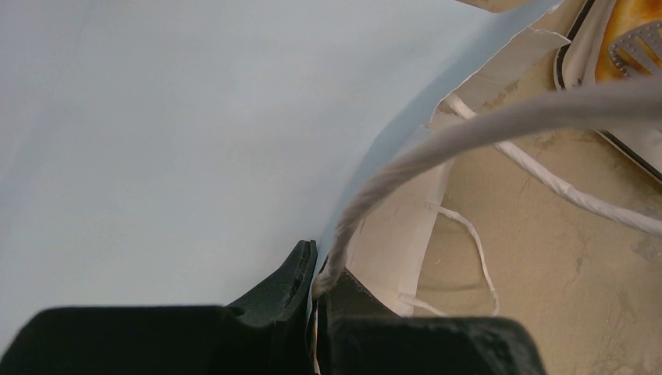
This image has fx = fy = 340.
From where the picture was taken, pixel (138, 260) is about 258 mm away.
Relative to the camera, pixel (617, 23) sits at a depth of 319 mm.
The depth of pixel (443, 46) is 296 mm.
Looking through the camera, pixel (188, 180) is about 268 mm away.
The range from the camera to pixel (94, 252) is 252 mm.
Looking through the camera, pixel (395, 293) is about 285 mm away.
The estimated depth of pixel (350, 266) from the camera is 273 mm.
